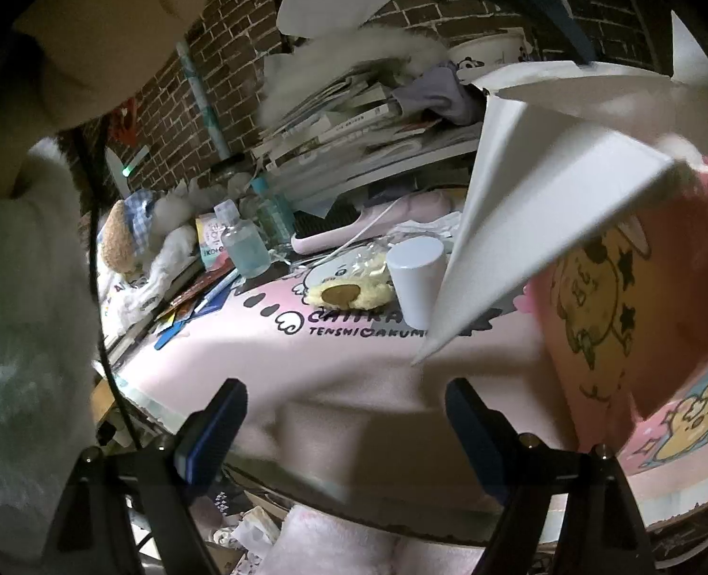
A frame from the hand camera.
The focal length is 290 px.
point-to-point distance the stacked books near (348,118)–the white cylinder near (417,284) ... 32.9 cm.
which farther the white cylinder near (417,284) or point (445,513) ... The white cylinder near (417,284).
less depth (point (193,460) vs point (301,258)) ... Point (193,460).
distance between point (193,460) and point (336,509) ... 8.6 cm.
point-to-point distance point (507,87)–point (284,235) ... 33.7 cm.
